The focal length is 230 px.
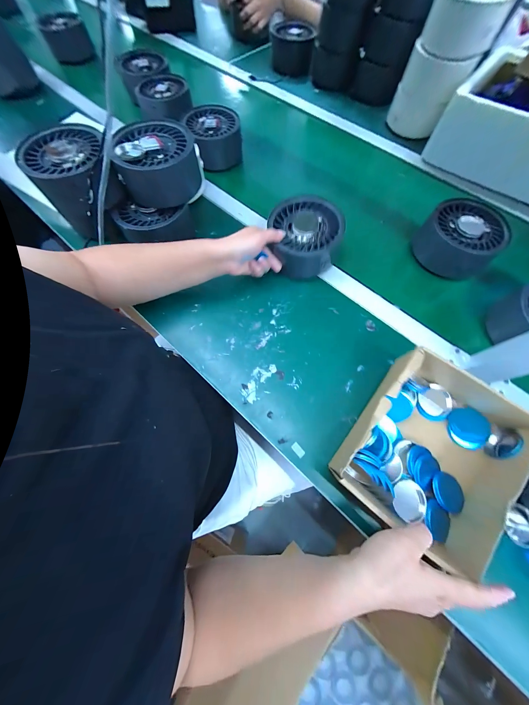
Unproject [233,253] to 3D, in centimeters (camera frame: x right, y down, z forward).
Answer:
(-5.0, -16.2, 37.1)

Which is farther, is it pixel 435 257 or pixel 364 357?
pixel 435 257

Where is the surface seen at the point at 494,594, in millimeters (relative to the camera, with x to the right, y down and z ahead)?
(226, 238, 223)

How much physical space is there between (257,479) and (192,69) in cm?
138.3

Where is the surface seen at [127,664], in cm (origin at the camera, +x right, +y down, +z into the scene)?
(-7.9, 18.0, 13.0)

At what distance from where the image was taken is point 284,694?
56.2 centimetres

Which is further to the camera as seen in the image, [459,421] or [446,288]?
[446,288]

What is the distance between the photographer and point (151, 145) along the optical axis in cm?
37.7

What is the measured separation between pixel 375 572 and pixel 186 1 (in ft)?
5.146

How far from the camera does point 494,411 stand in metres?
0.313

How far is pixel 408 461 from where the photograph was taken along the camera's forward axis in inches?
12.61

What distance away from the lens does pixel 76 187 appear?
1.179ft

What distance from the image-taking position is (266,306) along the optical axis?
42.9 centimetres

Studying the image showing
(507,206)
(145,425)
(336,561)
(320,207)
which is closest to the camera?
(145,425)

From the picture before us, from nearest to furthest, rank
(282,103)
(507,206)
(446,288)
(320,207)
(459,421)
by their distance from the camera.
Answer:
(459,421) → (320,207) → (446,288) → (507,206) → (282,103)

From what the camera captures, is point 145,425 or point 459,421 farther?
point 459,421

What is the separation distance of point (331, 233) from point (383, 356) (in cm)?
23.7

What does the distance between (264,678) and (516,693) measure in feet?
2.180

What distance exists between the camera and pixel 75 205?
0.390 metres

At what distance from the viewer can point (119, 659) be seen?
0.426 feet

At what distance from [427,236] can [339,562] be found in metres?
0.554

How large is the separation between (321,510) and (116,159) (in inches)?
48.81

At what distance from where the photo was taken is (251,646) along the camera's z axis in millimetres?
227
